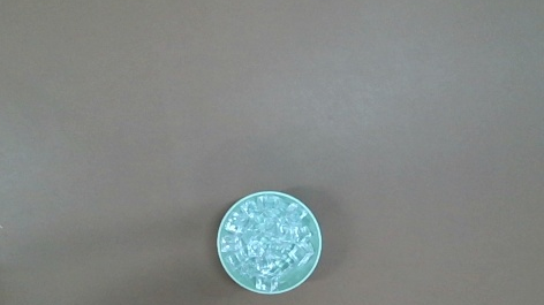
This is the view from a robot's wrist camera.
Judging by the image, how wide do you think the small green bowl @ (266, 244) is?
13.6 centimetres

What depth does the camera see the small green bowl @ (266, 244) at?
59.6 centimetres

